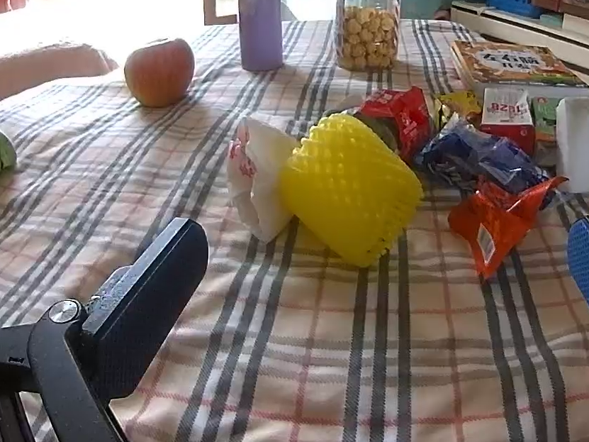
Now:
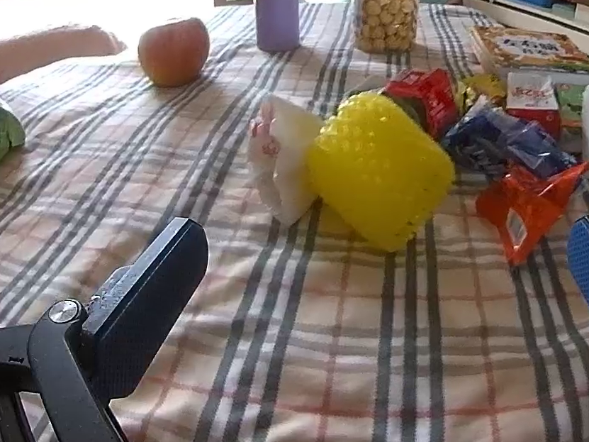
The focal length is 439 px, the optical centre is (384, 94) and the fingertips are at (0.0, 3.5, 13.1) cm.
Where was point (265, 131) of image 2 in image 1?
[242, 152]
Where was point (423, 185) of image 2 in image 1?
[393, 204]
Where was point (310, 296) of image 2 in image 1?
[286, 310]
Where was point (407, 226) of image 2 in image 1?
[379, 243]
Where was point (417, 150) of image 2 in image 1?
[384, 171]
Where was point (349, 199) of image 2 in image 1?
[322, 218]
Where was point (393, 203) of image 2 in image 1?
[363, 221]
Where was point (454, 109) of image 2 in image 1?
[427, 127]
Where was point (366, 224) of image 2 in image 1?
[338, 241]
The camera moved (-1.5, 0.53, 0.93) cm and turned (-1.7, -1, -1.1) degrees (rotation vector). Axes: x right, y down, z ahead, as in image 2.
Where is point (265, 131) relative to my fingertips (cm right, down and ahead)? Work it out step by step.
Match in image 1: (242, 152)
Lens distortion: too large to triangulate
Depth by eye ≈ 28.7 cm
Right of the camera ≈ -8.0 cm
Down from the camera ≈ 2.5 cm
From the fingertips = (right, down, depth) − fingertips = (-8.0, 2.5, 28.7) − (0.0, 3.5, 13.1) = (-8.0, -1.0, 15.6) cm
If I closed now, would that point be between the fingertips? no
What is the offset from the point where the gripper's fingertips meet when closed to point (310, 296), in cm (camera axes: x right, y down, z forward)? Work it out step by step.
Match in image 1: (286, 310)
Lens distortion: too large to triangulate
Depth by eye ≈ 22.8 cm
Right of the camera ≈ -4.2 cm
Down from the camera ≈ 11.5 cm
From the fingertips = (right, down, depth) − fingertips = (-4.2, 11.5, 22.8) − (0.0, 3.5, 13.1) = (-4.2, 8.0, 9.7) cm
If I closed now, would that point be between the fingertips? no
